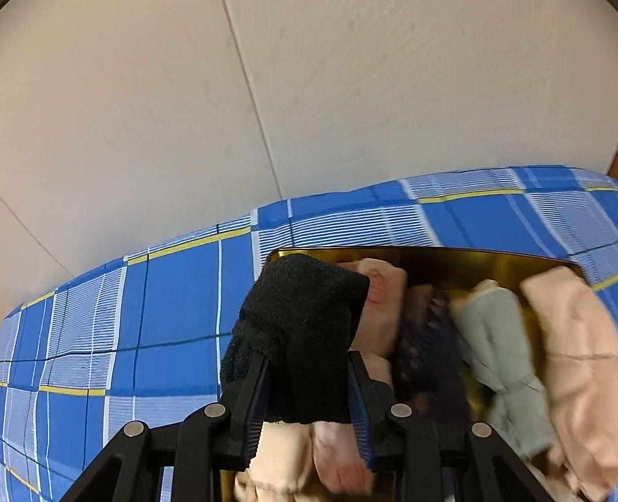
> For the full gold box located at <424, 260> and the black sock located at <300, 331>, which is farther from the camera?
the full gold box
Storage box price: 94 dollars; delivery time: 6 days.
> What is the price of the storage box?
The storage box costs 94 dollars.
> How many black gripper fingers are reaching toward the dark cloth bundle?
Two black gripper fingers are reaching toward it.
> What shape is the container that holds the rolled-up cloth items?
The container is rectangular.
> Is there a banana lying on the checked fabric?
No, there isn't.
